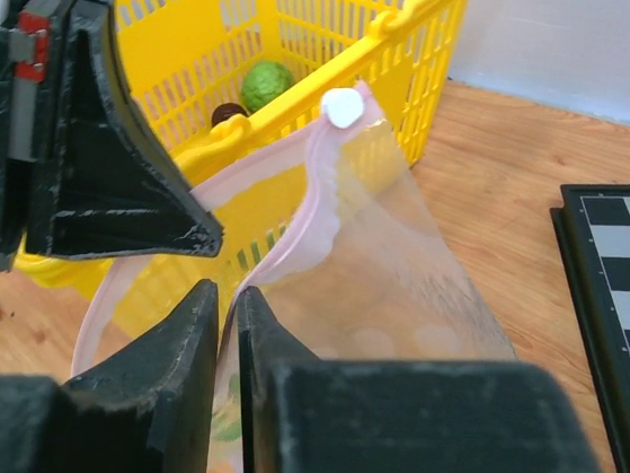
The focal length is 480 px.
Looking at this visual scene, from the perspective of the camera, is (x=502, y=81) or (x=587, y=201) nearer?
(x=587, y=201)

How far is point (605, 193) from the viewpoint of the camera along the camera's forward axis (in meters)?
0.507

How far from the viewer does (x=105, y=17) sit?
155 mm

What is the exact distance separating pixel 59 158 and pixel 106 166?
0.019 meters

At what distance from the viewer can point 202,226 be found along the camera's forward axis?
209 millimetres

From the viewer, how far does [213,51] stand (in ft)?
1.989

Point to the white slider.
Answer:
(340, 108)

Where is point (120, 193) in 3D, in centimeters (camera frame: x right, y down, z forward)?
(-7.8, -1.7, 18.6)

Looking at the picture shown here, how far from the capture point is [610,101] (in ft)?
2.067

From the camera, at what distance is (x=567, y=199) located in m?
0.506

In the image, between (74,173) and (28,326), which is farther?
(28,326)

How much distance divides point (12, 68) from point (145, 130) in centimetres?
6.5

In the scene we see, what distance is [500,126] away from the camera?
0.633 meters

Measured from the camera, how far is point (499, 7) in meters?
0.614

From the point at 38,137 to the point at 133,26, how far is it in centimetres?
42.9

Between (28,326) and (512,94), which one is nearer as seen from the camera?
(28,326)

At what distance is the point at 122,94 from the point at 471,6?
22.75 inches

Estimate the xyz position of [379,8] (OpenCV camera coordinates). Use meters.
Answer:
(0.066, -0.241, 0.522)
